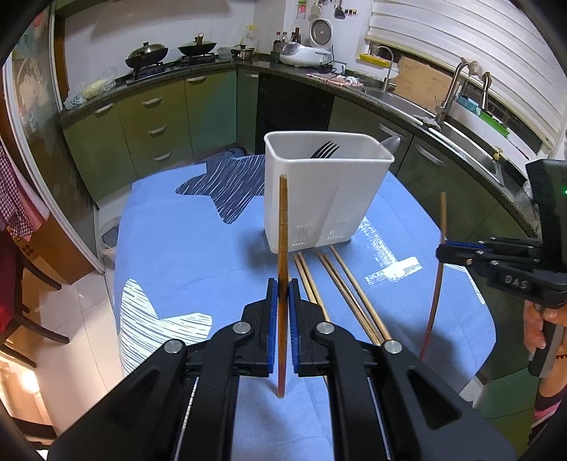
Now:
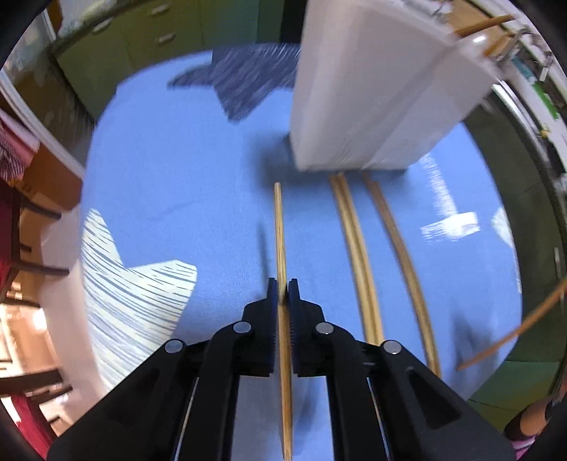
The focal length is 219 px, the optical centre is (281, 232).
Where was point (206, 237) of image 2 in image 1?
[217, 298]
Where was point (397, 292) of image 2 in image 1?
[349, 322]
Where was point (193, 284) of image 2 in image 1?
[210, 327]
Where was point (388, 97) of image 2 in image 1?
[314, 203]
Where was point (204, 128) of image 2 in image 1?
[208, 228]
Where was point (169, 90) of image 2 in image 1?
[177, 196]
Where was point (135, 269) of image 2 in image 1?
[167, 319]
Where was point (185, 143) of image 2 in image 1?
[196, 238]
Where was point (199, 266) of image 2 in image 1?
[213, 315]
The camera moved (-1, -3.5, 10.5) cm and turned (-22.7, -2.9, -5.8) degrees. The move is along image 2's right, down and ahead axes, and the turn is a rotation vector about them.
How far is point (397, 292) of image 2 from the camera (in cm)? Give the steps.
In image 1: (349, 322)
Lens distortion: too large to triangulate
Estimated depth ≈ 17.2 cm
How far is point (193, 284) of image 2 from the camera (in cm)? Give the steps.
In image 1: (210, 327)
Lens distortion: too large to triangulate
Estimated depth ≈ 15.9 cm
